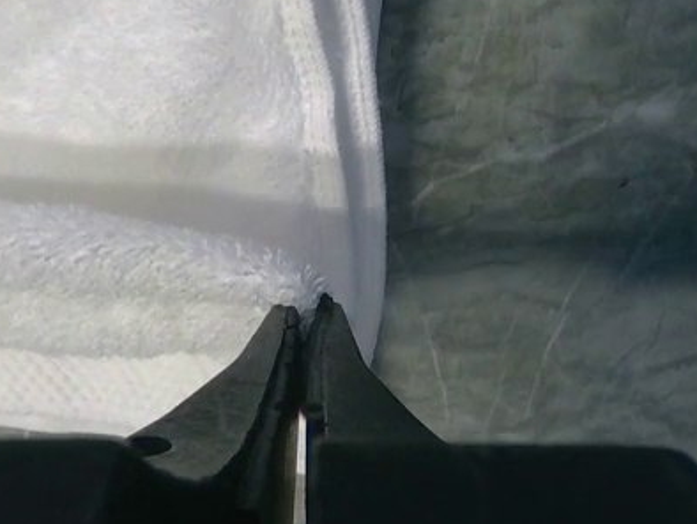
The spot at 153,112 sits 18.9 centimetres from the camera.
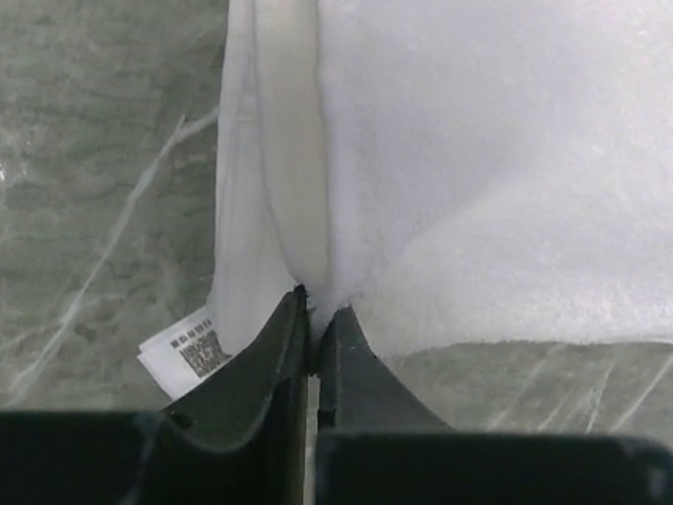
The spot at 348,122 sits 20.5 centimetres from the camera.
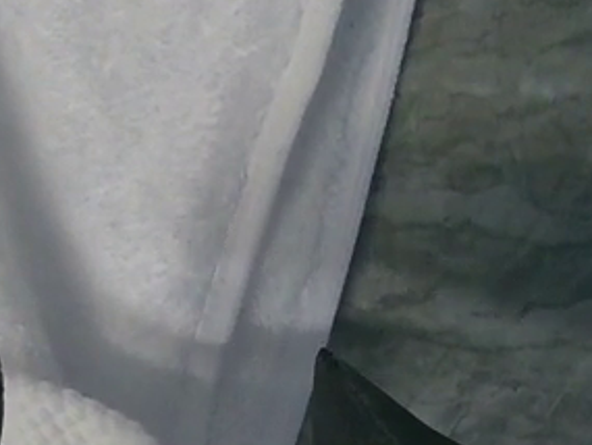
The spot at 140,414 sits 20.6 centimetres from the camera.
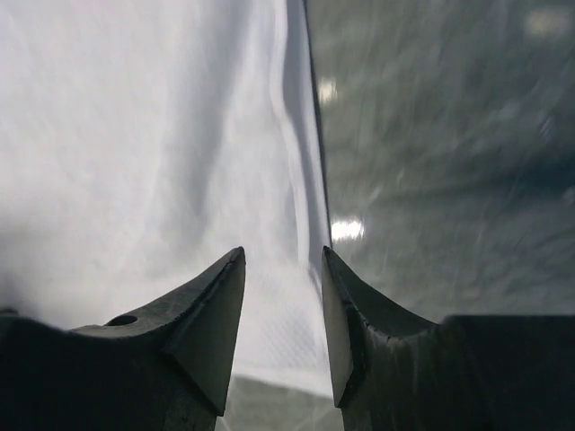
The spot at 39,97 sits 27.1 centimetres from the camera.
